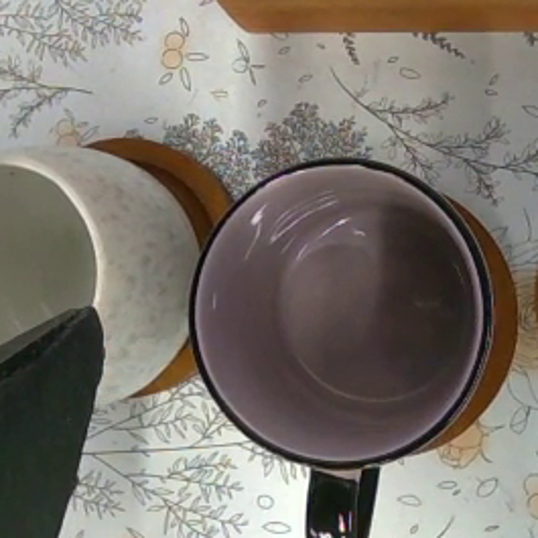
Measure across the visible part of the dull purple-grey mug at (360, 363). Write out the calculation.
Real size: about 8.6 cm
Edges: (202, 256), (450, 425)
Apparent size = sqrt((450 - 202)^2 + (425 - 256)^2) = 300 px
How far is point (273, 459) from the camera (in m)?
0.325
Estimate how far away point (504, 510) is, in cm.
30.6
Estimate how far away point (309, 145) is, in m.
0.332
